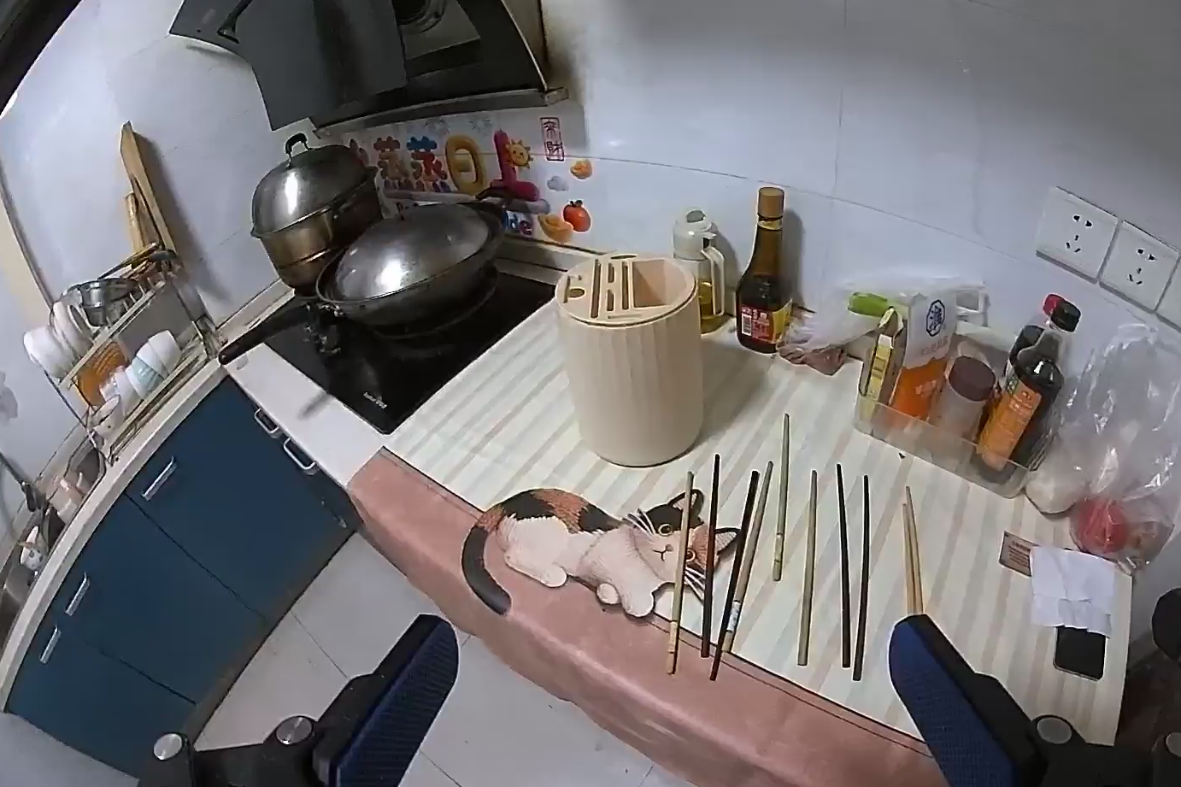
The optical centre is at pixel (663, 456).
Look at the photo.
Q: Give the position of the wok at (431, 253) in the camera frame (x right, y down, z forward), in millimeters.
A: (-371, -331, 709)
